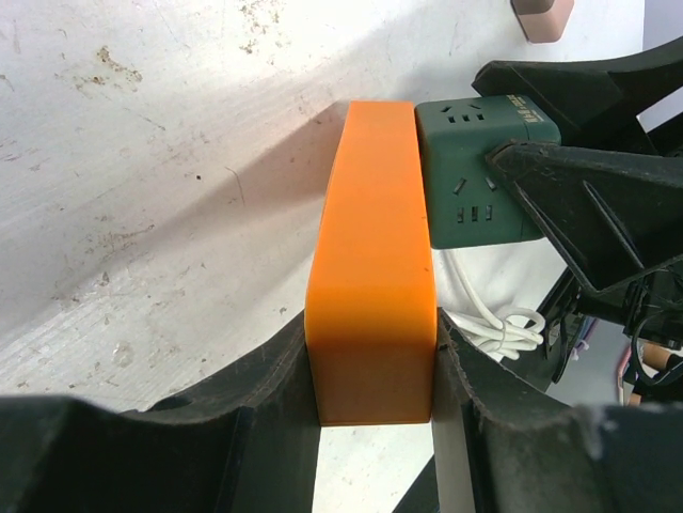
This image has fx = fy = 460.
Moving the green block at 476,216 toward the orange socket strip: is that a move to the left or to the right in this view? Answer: left
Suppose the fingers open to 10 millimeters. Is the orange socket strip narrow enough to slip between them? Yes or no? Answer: no
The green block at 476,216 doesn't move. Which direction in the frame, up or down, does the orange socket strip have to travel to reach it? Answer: up
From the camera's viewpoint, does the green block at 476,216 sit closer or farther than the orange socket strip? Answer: farther
